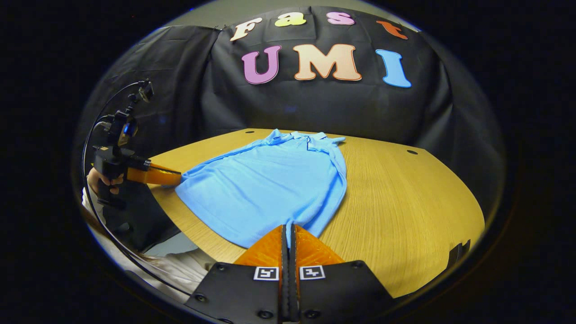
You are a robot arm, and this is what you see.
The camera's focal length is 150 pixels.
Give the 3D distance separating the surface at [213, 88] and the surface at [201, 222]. 44.8 in
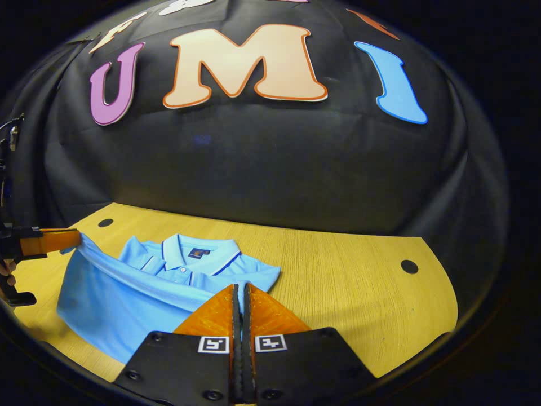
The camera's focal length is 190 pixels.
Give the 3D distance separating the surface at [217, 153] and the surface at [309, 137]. 8.4 in
